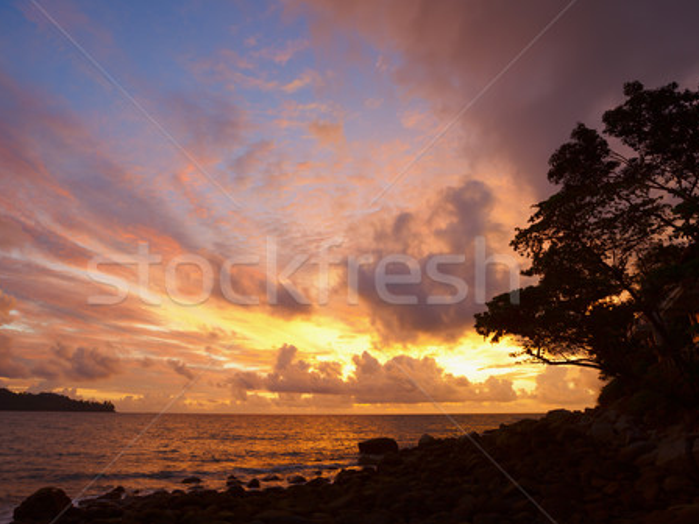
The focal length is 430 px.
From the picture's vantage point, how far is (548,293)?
1857cm

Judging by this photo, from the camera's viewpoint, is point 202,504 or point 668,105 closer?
point 202,504

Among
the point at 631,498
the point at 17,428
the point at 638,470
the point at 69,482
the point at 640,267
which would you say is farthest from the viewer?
the point at 17,428

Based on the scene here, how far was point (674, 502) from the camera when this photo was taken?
10105 millimetres

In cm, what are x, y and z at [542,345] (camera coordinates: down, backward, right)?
(346, -1855, 775)

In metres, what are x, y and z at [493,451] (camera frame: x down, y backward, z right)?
(7.83, -18.24, 5.79)

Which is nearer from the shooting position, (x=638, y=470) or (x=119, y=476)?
(x=638, y=470)

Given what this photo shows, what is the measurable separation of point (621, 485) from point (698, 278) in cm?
616

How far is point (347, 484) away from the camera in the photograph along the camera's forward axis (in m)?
17.8

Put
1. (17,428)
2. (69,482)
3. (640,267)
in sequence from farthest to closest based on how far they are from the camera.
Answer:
(17,428) → (69,482) → (640,267)

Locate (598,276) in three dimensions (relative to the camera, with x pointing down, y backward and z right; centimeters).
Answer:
(60, -1740, 924)

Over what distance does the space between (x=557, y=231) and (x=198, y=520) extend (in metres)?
16.4

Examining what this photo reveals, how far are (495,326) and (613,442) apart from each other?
582 centimetres

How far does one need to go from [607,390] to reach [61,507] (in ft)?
86.5

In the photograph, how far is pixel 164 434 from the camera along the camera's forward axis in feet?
224

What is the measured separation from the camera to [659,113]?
17.8 m

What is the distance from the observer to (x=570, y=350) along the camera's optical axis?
18.5 metres

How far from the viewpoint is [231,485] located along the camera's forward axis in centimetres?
2013

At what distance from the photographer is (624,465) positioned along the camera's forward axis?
1292 cm

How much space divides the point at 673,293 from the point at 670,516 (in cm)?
1984

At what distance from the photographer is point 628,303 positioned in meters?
17.7

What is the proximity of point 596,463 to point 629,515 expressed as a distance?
366 centimetres

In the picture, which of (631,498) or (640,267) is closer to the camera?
(631,498)
